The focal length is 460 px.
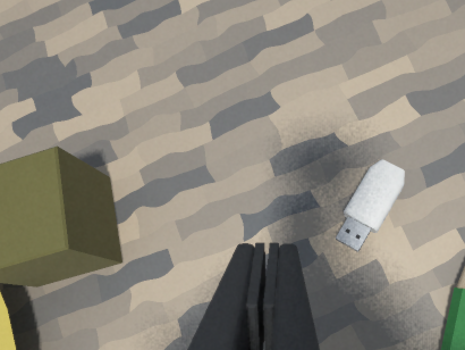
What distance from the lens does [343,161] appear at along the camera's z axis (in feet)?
0.73

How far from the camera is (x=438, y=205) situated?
0.21m

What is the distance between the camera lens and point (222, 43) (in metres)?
0.26

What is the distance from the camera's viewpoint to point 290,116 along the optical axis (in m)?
0.24

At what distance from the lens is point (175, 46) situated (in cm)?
27.0

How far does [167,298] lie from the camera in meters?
0.23

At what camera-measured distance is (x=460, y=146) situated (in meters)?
0.21
